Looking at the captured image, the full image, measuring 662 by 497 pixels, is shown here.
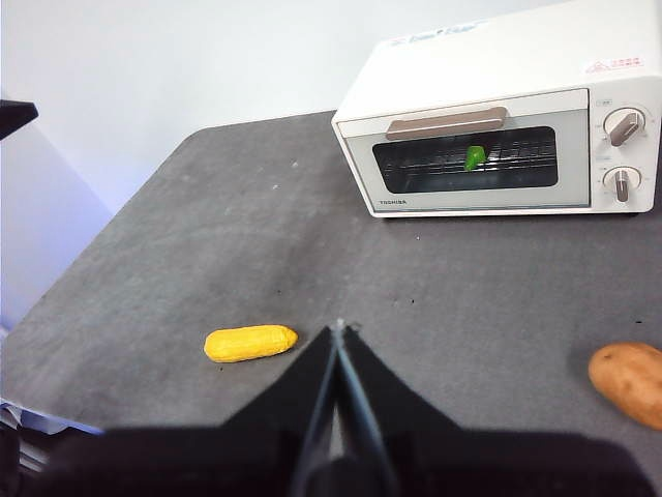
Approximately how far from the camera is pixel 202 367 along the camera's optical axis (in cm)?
65.8

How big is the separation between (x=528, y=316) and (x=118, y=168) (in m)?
1.350

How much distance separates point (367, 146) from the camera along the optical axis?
61.7cm

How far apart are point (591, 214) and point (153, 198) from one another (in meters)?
0.877

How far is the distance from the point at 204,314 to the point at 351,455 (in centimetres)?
66.4

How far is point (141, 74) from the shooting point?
3.777 feet

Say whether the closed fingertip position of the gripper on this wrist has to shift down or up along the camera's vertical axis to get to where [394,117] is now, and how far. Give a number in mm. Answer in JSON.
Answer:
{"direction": "up", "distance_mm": 183}

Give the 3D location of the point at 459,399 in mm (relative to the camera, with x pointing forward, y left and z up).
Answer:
(499, -128, -162)

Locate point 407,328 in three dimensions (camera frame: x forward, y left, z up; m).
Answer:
(0.582, -0.084, -0.102)

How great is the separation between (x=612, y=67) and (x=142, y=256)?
814mm

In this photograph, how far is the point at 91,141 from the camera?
1.414 metres

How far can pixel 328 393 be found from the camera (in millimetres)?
106

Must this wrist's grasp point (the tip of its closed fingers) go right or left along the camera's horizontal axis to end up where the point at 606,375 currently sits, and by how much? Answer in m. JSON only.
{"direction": "right", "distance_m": 0.242}

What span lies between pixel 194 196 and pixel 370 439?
3.221 ft

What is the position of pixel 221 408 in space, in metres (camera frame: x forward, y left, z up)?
(0.598, 0.150, -0.206)

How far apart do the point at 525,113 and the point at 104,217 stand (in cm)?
156.4

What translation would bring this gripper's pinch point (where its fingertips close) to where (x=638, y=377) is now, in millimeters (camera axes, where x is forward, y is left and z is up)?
(271, -259, -87)

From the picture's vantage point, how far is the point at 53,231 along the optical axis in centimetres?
153.0

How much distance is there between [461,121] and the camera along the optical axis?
20.70 inches

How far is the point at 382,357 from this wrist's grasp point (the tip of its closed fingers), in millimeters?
448

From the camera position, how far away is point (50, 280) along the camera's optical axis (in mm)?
1531

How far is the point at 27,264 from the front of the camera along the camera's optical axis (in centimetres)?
146.8

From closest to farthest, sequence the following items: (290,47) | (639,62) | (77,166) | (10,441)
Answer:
(639,62) → (10,441) → (290,47) → (77,166)

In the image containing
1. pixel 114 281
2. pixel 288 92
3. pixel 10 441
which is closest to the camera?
pixel 10 441

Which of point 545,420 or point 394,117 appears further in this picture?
point 394,117

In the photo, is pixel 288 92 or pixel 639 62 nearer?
pixel 639 62

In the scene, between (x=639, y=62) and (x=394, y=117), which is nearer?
(x=639, y=62)
